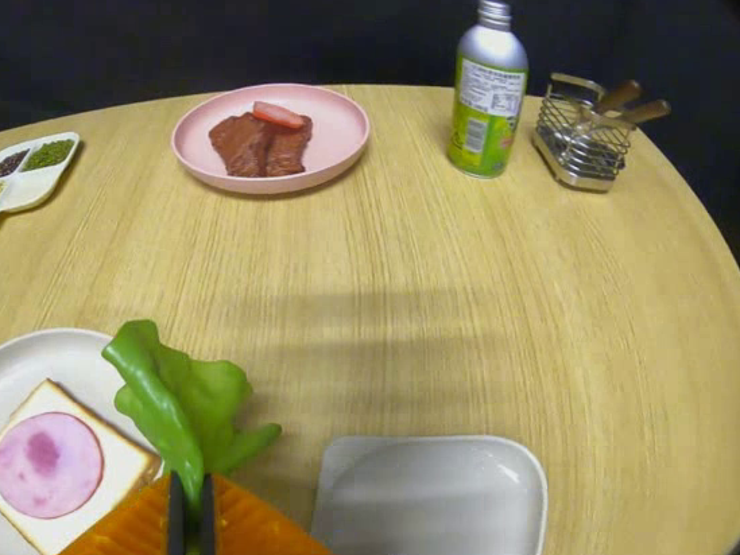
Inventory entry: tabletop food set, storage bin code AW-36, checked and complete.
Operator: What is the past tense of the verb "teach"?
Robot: The past tense of "teach" is "taught".
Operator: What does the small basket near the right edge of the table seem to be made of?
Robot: It seems to be made of metal wire.
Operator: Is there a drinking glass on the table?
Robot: No, there isn't one.
Operator: depth from camera for the pink ham slice at (49, 464)
I need it in millimeters. Tell me briefly.
Robot: 179 millimetres.
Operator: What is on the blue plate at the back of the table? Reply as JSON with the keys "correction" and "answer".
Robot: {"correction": "The plate at the back is pink, not blue.", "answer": "Brown pieces that look like meat, with a reddish slice on top"}
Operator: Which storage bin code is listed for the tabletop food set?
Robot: The storage bin code listed is AW-36.
